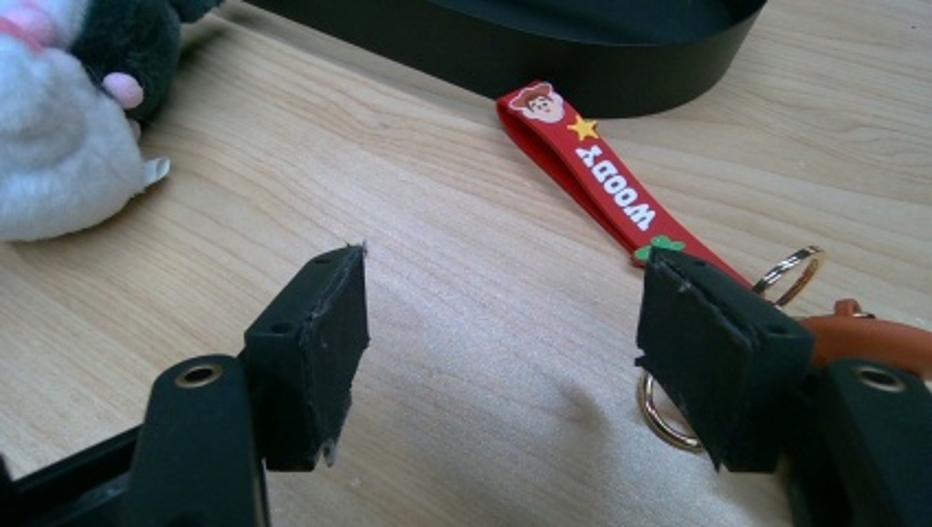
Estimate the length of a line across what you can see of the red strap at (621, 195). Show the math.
Real span ≈ 1.7 cm
Endpoints: (596, 220), (637, 180)
Span in pixels = √((637 - 596)² + (220 - 180)²) = 57 px
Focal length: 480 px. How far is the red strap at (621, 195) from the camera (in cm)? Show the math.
Depth = focal length × real span / span in pixels = 480 × 1.7 / 57 = 14.3 cm
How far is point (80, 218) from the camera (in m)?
0.125
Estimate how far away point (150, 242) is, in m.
0.139
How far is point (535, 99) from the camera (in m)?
0.158
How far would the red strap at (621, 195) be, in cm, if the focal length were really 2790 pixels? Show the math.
Depth = focal length × real span / span in pixels = 2790 × 1.7 / 57 = 83.2 cm
